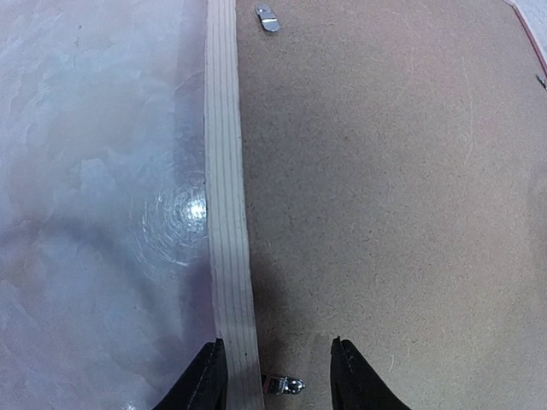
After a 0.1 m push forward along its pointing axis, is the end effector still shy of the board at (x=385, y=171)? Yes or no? no
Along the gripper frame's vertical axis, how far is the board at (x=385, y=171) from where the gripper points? The up/down move of the end effector in its own frame that lines it up with the board at (x=385, y=171) is 0.042 m up.
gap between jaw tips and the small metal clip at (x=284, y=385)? Measured at the fingertips, my distance to the small metal clip at (x=284, y=385) is 0.026 m.
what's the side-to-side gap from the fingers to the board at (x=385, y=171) Laterally, the board at (x=385, y=171) lies away from the gripper tips by 0.051 m to the right.
